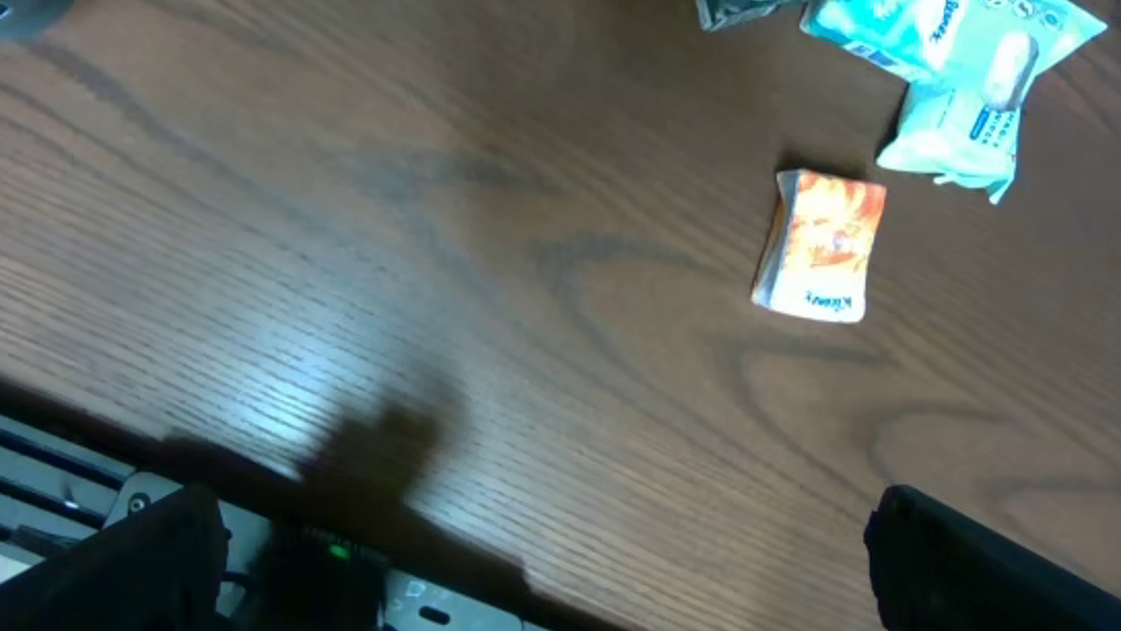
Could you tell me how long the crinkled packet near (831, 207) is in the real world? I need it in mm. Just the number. 71
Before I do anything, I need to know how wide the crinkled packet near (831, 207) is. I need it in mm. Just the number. 49
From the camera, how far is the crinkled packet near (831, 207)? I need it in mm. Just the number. 336
